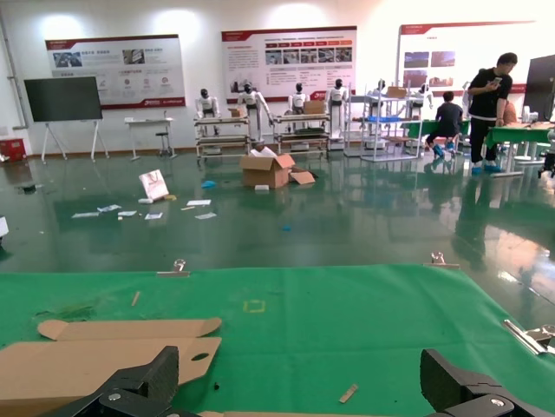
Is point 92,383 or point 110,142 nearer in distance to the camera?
point 92,383

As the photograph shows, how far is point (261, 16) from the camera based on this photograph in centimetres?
642.6

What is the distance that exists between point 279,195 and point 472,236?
225.8cm

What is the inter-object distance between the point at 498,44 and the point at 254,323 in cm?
802.9

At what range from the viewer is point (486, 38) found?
6.46 m

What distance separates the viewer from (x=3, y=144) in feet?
21.42

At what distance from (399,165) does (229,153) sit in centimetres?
334.1

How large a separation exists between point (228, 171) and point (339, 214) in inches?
97.81

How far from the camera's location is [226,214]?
3.79 m

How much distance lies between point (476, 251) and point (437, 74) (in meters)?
5.15

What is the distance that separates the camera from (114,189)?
15.446 feet

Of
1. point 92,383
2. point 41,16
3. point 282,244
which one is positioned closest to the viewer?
point 92,383

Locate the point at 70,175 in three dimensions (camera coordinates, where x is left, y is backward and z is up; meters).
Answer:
(3.481, -5.621, 0.594)

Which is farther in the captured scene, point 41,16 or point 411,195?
point 41,16

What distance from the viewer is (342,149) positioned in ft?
24.11

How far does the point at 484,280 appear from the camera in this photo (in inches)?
96.04

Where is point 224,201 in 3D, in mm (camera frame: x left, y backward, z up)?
(682, -4212, 108)

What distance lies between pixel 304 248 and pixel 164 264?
1169 millimetres

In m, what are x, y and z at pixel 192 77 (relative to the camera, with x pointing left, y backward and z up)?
(1.736, -6.731, 2.641)

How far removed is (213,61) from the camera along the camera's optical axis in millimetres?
6655

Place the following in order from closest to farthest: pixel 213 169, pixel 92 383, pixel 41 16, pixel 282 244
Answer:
1. pixel 92 383
2. pixel 282 244
3. pixel 213 169
4. pixel 41 16

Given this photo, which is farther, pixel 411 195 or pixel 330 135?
pixel 330 135

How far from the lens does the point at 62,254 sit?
2797mm
